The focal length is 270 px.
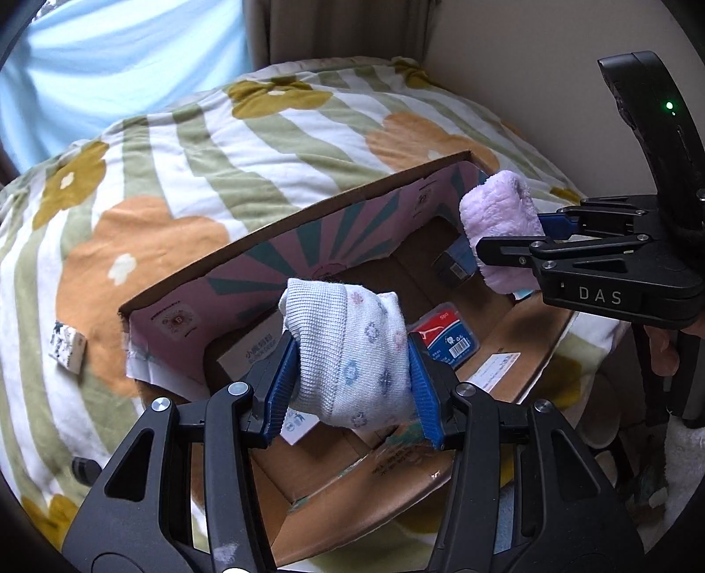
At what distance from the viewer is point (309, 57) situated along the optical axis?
74.8cm

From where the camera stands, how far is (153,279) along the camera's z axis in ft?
0.772

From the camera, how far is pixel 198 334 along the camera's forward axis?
7.31 inches

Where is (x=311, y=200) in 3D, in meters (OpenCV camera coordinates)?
(-0.052, -0.087, 0.335)

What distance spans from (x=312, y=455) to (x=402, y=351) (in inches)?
5.64

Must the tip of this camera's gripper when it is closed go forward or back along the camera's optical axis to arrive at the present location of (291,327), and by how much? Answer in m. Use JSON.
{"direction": "back", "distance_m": 0.020}

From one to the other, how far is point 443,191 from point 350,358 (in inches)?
8.37

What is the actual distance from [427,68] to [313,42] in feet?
1.586

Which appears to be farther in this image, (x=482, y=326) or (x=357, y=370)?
(x=482, y=326)

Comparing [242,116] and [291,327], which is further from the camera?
[242,116]

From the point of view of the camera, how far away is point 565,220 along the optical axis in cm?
13.6

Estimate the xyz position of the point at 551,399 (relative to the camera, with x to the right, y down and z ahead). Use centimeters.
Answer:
(19.8, 13.0, 19.3)

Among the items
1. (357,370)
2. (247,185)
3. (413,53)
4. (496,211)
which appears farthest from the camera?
(413,53)

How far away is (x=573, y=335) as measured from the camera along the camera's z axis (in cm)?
24.0

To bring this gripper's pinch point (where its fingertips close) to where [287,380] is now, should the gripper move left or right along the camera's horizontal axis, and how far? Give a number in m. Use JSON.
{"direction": "left", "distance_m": 0.023}

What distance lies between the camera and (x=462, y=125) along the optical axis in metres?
0.545

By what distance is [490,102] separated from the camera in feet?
2.394

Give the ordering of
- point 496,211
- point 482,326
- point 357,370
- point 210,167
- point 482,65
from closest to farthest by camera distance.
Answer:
point 357,370
point 496,211
point 482,326
point 210,167
point 482,65

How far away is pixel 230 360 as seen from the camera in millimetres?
181

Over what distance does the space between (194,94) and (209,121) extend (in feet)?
0.946

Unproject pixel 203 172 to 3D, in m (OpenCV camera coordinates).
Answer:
(-0.248, -0.161, 0.382)

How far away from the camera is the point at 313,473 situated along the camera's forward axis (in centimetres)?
16.7

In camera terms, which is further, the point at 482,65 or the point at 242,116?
the point at 482,65

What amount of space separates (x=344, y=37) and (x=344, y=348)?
1118 mm

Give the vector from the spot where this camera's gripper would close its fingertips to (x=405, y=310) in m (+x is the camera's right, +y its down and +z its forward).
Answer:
(0.049, 0.004, 0.116)

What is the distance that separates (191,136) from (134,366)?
0.532 metres

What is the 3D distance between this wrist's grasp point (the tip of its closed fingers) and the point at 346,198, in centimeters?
9.6
